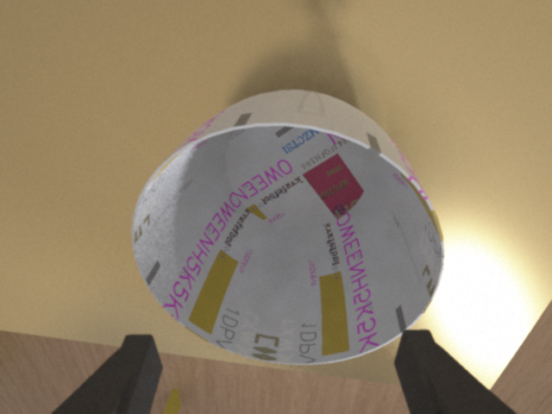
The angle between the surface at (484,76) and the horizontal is 0°.
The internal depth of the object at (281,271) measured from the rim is 12 centimetres.
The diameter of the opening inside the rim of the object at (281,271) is 15 centimetres.
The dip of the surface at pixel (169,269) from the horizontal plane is 89°.
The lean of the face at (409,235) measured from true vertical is 5°.
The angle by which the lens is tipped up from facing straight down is 33°.
